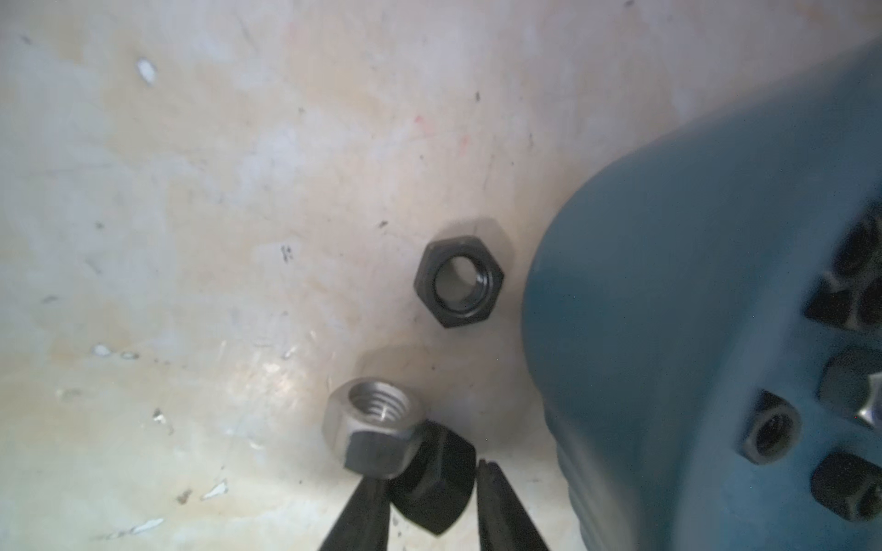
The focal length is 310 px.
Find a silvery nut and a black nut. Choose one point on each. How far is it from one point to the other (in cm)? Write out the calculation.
Silvery nut: at (375, 414), depth: about 8.2 cm
Black nut: at (457, 295), depth: about 9.0 cm
Difference across the image: about 3.7 cm
Depth difference = 9.0 - 8.2 = 0.8 cm
Distance = sqrt(difference across the image^2 + depth difference^2) = sqrt(3.7^2 + 0.8^2) = 3.8 cm
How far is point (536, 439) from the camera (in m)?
0.107
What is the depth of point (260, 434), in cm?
9.2
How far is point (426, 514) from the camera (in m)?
0.082
